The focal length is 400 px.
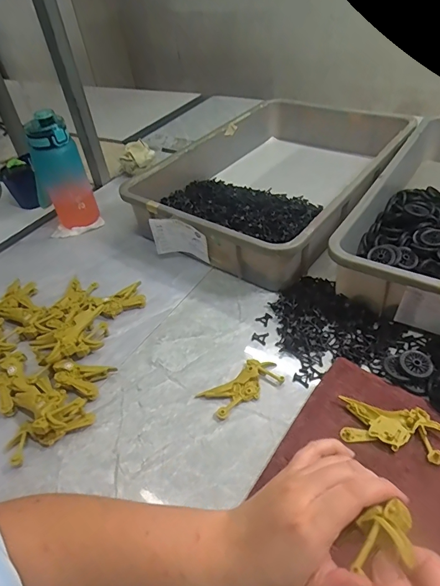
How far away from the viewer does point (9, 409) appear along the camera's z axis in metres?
0.494

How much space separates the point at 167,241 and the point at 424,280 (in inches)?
15.46

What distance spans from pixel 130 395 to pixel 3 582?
24.0cm

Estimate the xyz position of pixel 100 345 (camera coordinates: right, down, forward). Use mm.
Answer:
(-170, 74, 564)

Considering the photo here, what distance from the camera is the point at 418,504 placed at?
0.371 meters

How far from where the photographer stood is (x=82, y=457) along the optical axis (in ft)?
1.482

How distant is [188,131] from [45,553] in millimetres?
1127

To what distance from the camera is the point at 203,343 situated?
55.6 centimetres

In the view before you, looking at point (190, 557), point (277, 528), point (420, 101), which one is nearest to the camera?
point (277, 528)

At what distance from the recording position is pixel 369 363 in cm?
49.8

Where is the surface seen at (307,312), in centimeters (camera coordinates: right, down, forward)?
(12.2, 2.7, 55.1)

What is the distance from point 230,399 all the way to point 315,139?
29.17 inches

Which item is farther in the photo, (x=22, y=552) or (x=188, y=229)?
(x=188, y=229)

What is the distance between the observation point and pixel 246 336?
0.557 meters

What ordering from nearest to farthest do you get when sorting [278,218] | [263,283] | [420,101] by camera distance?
1. [263,283]
2. [278,218]
3. [420,101]

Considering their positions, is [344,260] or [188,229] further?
[188,229]

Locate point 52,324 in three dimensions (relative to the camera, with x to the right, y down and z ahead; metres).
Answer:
(-0.250, 0.048, 0.592)

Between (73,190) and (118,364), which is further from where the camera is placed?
(73,190)

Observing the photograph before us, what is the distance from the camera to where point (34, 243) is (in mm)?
814

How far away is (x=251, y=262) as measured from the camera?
0.594m

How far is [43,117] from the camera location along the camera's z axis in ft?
2.184

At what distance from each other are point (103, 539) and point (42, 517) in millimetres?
56

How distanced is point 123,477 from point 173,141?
3.061 ft
